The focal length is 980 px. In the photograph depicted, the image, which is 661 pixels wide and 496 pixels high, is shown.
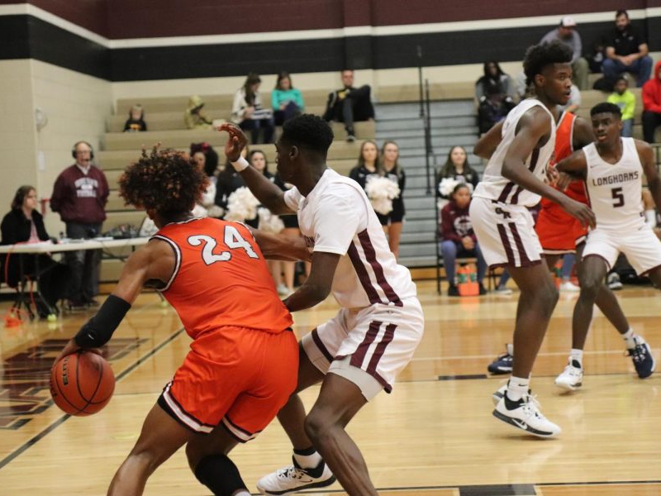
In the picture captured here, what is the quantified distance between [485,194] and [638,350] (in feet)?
5.58

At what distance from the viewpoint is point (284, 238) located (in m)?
3.59

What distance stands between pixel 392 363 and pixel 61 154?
1018cm

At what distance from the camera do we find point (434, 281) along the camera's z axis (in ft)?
39.9

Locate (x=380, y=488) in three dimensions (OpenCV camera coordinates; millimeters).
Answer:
(208, 1000, 4068)

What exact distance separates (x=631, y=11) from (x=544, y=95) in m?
11.6

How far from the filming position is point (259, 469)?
14.5ft

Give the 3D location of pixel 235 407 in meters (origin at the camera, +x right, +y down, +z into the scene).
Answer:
(-0.32, 0.54, 3.30)

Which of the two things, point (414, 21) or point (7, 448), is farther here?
point (414, 21)

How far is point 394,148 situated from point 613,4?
670 centimetres

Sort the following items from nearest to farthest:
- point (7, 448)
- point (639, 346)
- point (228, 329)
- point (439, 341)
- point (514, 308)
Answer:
point (228, 329), point (7, 448), point (639, 346), point (439, 341), point (514, 308)

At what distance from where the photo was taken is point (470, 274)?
10.6 metres

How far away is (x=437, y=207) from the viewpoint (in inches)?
463

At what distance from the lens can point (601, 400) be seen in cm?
548

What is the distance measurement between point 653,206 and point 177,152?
26.3 feet

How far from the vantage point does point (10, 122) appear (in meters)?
11.7

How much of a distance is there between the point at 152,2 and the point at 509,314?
9.32 m

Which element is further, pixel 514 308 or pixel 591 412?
pixel 514 308

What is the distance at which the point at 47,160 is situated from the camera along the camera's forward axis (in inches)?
481

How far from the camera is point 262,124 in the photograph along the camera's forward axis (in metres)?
13.8

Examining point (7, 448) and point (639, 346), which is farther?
point (639, 346)

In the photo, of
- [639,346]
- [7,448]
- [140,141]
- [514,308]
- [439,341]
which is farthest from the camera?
[140,141]

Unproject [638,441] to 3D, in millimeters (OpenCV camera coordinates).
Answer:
(1445, 910, 4593)
